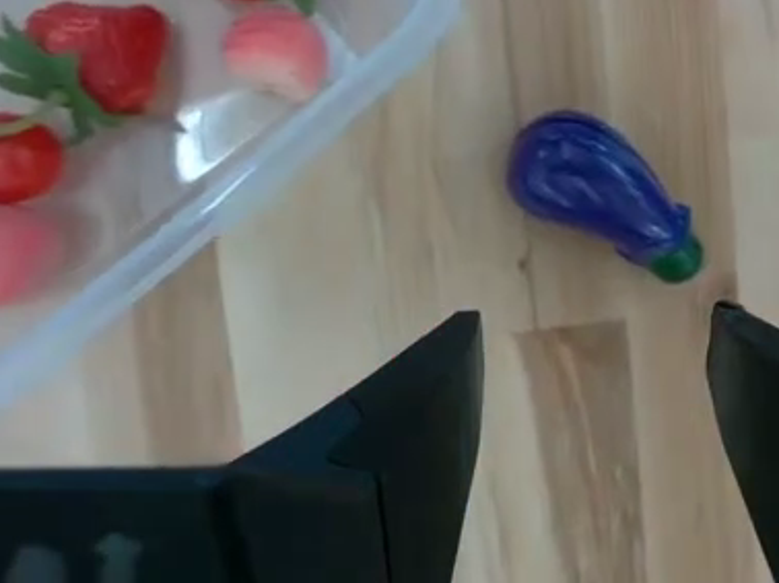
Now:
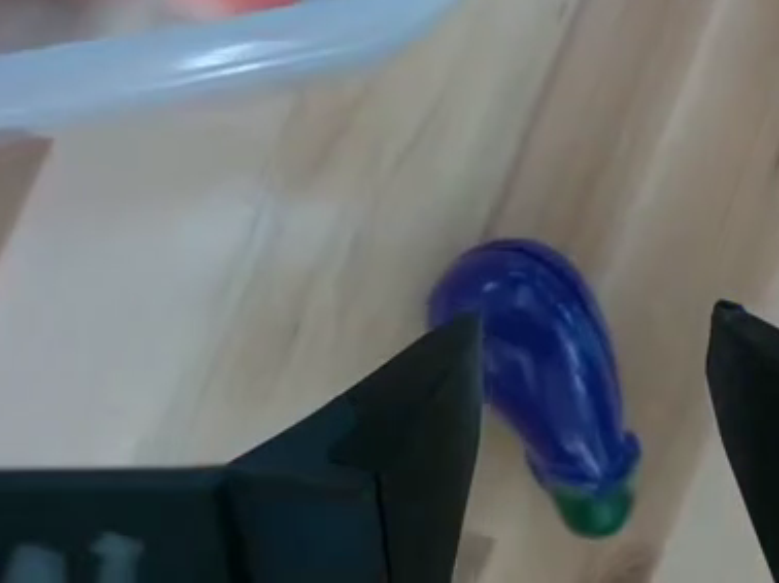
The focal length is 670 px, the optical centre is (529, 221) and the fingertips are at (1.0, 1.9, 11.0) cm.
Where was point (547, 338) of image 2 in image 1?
[594, 168]
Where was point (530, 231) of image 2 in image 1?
[545, 103]
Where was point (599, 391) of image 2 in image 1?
[650, 191]
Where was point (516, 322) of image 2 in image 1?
[568, 166]
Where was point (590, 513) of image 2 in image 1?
[676, 263]
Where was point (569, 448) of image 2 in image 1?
[645, 231]
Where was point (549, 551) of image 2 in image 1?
[662, 306]
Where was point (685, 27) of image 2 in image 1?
out of view
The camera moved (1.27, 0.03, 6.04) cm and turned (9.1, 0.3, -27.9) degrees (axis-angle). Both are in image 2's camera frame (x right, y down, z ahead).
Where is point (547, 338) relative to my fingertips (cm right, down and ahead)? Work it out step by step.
Same point in image 1: (594, 168)
Lens distortion: small
With the camera's turn undone = (594, 168) rotated by (-9.1, -0.3, 27.9) degrees = (583, 306)
Shift in x = 583 - 547 = 36 px
Pixels from centre = 583 - 529 = 54 px
Depth = (focal length * move right - pixels from centre * move ahead) / shift = (670 * 1.27 - 54 * 6.04) / 36 = (850.9 - 326.16) / 36 = 524.74 / 36 = 14.6 cm
Right of the camera = (x - centre x) * depth / focal length = (547 - 529) * 14.6 / 670 = 0.4 cm
Down from the camera = (y - centre y) * depth / focal length = (338 - 221) * 14.6 / 670 = 2.5 cm
Offset = (right, down, depth) - fingertips = (0.4, 2.5, 14.6) - (1.0, 1.9, 11.0) = (-0.6, 0.6, 3.6) cm
Between the fingers? no
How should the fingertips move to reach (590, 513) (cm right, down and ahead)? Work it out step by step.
Same point in image 1: (676, 263)
Lens distortion: small
With the camera's turn undone = (676, 263) rotated by (-9.1, -0.3, 27.9) degrees = (613, 433)
Shift in y = 433 - 513 = -80 px
Pixels from centre = 433 - 221 = 212 px
Depth = (focal length * move down - pixels from centre * move ahead) / shift = (670 * 0.03 - 212 * 6.04) / (-80) = (20.1 - 1280.48) / (-80) = -1260.38 / (-80) = 15.8 cm
Right of the camera = (x - centre x) * depth / focal length = (590 - 529) * 15.8 / 670 = 1.4 cm
Down from the camera = (y - centre y) * depth / focal length = (513 - 221) * 15.8 / 670 = 6.9 cm
Offset = (right, down, depth) - fingertips = (1.4, 6.9, 15.8) - (1.0, 1.9, 11.0) = (0.4, 5.0, 4.8) cm
Between the fingers? no
